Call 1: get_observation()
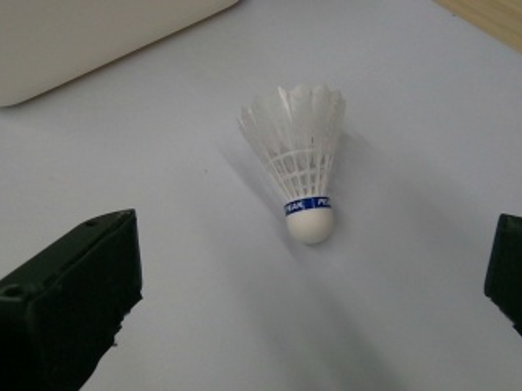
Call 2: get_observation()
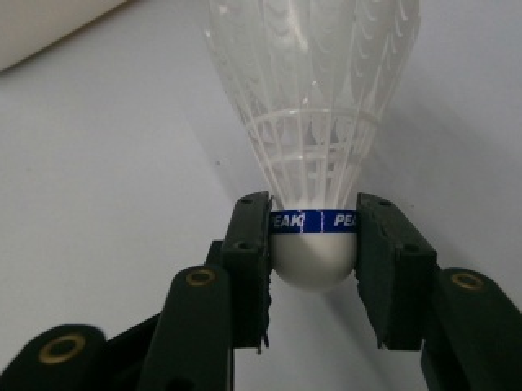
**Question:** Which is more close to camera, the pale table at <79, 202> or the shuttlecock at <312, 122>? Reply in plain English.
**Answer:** Going with the shuttlecock.

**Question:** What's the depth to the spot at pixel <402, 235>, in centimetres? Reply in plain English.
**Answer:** It's 7.3 centimeters away.

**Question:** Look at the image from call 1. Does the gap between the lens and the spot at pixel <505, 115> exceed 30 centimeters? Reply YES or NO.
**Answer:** NO

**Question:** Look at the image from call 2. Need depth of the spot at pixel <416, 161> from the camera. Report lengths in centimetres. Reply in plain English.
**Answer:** I'd say 13.9 centimeters.

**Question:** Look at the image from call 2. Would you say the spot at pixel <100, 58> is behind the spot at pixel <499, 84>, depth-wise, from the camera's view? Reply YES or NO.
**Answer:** YES

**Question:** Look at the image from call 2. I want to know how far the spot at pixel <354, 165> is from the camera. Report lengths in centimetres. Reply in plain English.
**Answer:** It's roughly 8.0 centimeters from the lens.

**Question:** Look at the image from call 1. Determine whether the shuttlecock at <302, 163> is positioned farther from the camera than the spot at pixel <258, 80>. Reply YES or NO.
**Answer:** NO

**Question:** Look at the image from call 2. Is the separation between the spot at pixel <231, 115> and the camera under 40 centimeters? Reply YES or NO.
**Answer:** YES

